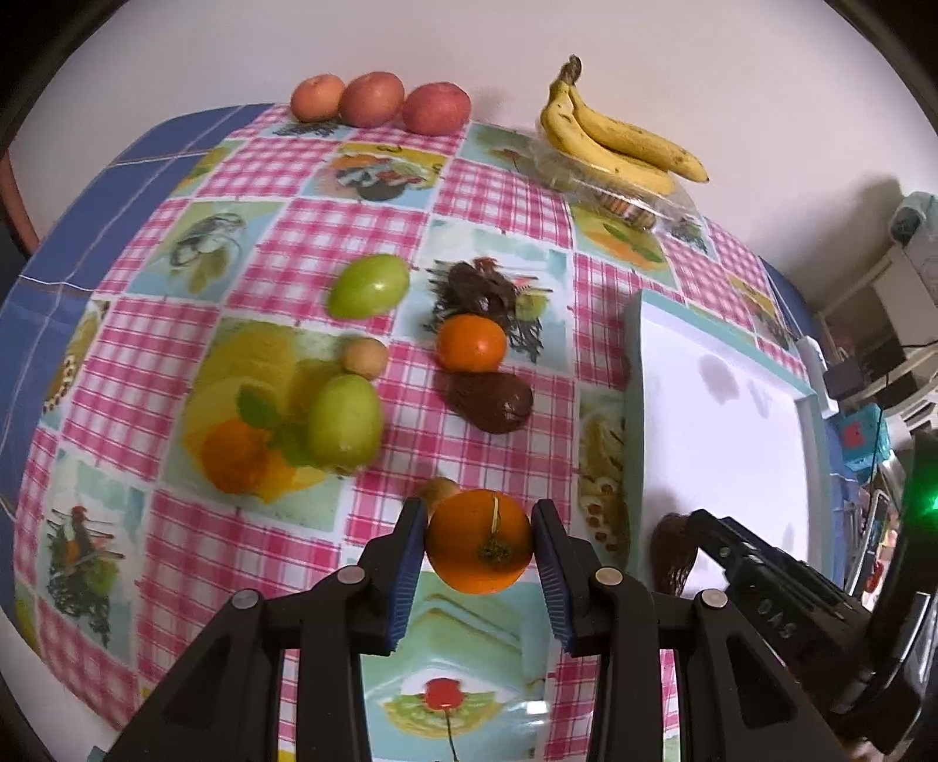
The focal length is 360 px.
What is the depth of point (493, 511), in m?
0.102
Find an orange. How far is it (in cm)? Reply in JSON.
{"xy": [470, 342], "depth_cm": 18.6}
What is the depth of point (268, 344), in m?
0.191
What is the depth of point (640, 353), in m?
0.216
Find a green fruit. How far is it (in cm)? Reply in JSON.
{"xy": [373, 284], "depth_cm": 18.8}
